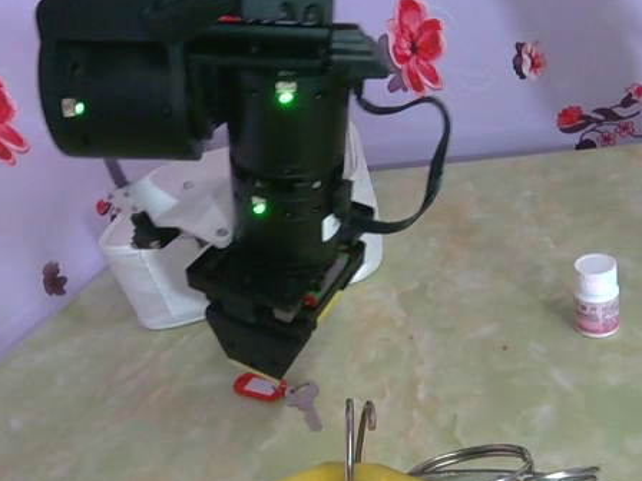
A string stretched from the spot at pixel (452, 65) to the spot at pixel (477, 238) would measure 27 centimetres.
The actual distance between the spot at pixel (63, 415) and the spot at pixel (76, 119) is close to 32 centimetres.
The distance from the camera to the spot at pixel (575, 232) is 48 centimetres.
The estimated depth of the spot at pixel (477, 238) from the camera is 53 centimetres.
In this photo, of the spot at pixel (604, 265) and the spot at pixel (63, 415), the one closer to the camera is the spot at pixel (604, 265).
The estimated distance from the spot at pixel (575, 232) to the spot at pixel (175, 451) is 37 centimetres.
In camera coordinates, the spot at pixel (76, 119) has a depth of 23 centimetres.
